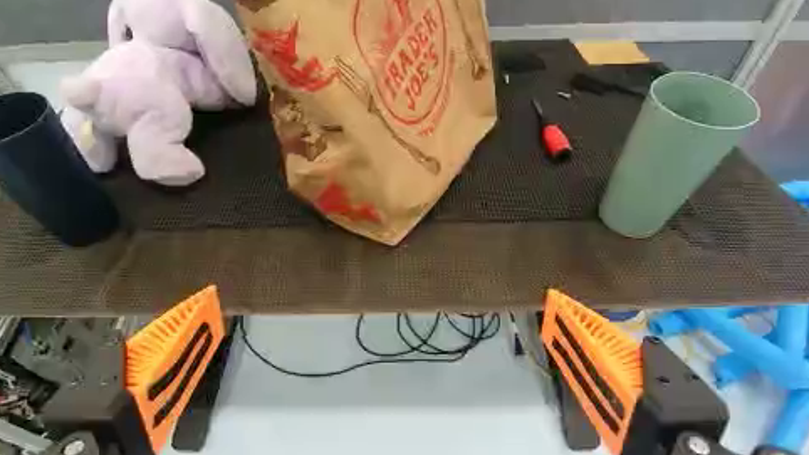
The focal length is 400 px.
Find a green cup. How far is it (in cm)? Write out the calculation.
Pixel: (670, 170)
Edges: (635, 121), (702, 182)
Apparent size = √((702 − 635)² + (182 − 121)²) = 91 px
True size ≈ 9.0 cm
Distance from the camera = focal length × true size ÷ apparent size = 400 × 9.0 ÷ 91 = 39.6 cm
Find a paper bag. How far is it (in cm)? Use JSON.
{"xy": [385, 51], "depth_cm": 43.7}
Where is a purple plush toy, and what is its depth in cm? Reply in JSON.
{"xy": [153, 84], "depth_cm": 52.6}
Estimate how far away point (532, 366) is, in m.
1.019
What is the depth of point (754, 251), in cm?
45.7
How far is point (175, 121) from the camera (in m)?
0.541
